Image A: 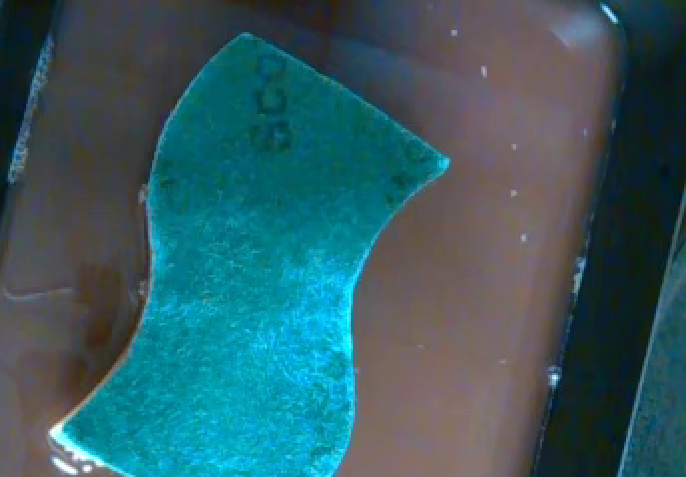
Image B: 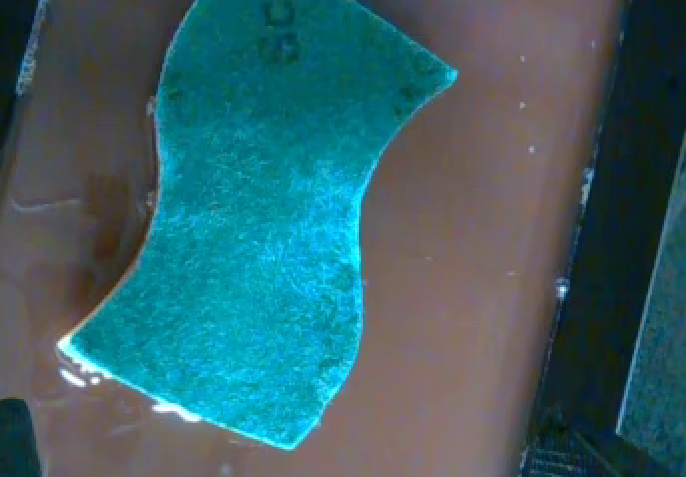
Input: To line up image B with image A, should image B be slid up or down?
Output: down
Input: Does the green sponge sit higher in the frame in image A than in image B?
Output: no
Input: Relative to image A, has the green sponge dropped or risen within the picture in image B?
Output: risen
